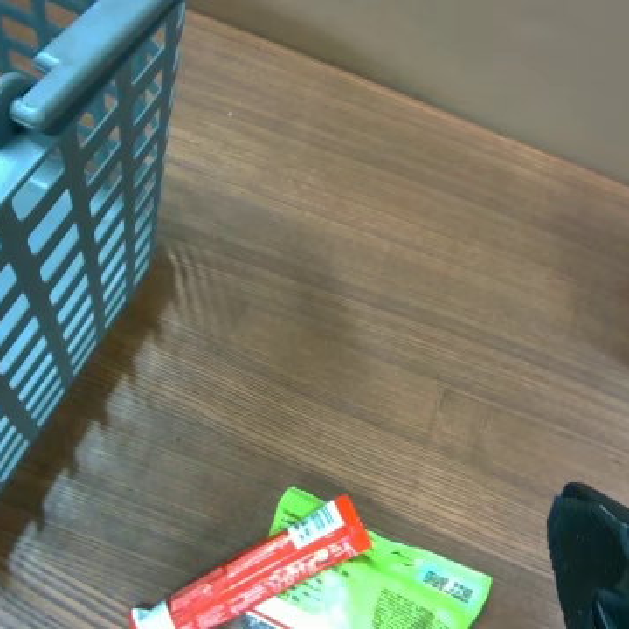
- What translation, sideways and vertical only, points the jaws at the red-white packet?
1: 3.3 cm to the left, 19.5 cm up 2: 3.3 cm to the right, 19.5 cm up 3: 3.3 cm to the left, 19.5 cm down 4: 3.3 cm to the right, 19.5 cm down
- 4
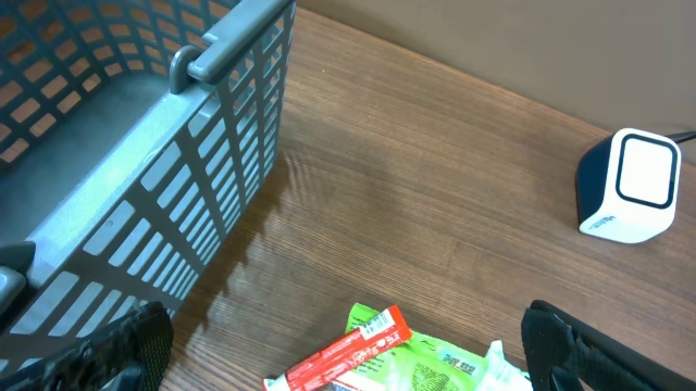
- What translation, sideways and vertical only, points the jaws at the red-white packet?
1: 3.3 cm to the left, 19.4 cm up 2: 3.3 cm to the right, 19.4 cm down 3: 3.3 cm to the left, 19.4 cm down 4: 3.3 cm to the right, 19.4 cm up
- 2
